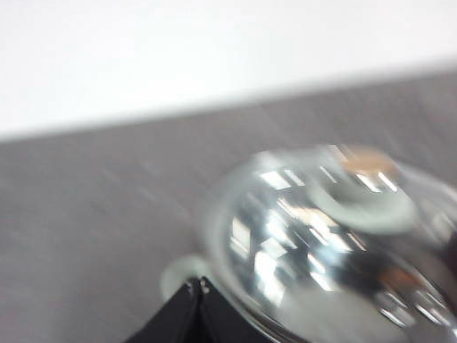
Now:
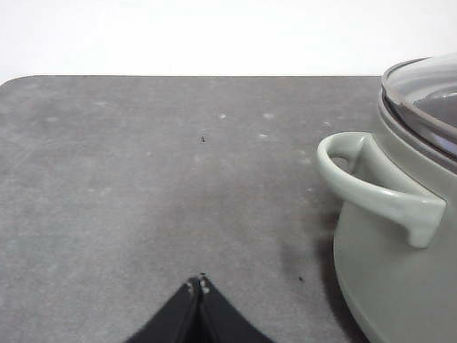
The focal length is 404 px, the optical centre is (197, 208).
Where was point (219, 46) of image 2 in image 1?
[96, 96]
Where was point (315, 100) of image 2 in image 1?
[189, 140]
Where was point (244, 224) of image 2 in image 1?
[138, 294]
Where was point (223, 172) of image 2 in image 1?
[117, 242]
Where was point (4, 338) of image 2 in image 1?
out of view
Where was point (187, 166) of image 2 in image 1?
[86, 241]
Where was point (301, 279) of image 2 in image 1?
hidden
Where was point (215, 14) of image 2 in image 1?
[87, 71]
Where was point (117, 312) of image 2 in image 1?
out of view
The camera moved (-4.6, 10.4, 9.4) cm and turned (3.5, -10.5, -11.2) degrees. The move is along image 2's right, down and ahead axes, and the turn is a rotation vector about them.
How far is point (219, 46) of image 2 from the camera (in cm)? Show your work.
Same point in image 1: (96, 96)
Lens distortion: small
Without the rotation = (96, 96) rotated by (-3.5, 10.5, 11.2) degrees = (193, 115)
Parallax in y = 115 - 46 = 69 px
Pixels from centre = 115 - 208 = -93 px
Depth = (focal length * move down - pixels from centre * move ahead) / parallax = (404 * 10.4 - (-93) * 9.4) / 69 = (4201.6 - (-874.2)) / 69 = 5075.8 / 69 = 73.6 cm
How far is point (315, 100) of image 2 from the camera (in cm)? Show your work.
Same point in image 1: (189, 140)
Lens distortion: small
Without the rotation = (189, 140) rotated by (-3.5, 10.5, 11.2) degrees = (274, 171)
Parallax in y = 171 - 100 = 71 px
Pixels from centre = 171 - 208 = -37 px
Depth = (focal length * move down - pixels from centre * move ahead) / parallax = (404 * 10.4 - (-37) * 9.4) / 71 = (4201.6 - (-347.8)) / 71 = 4549.4 / 71 = 64.1 cm
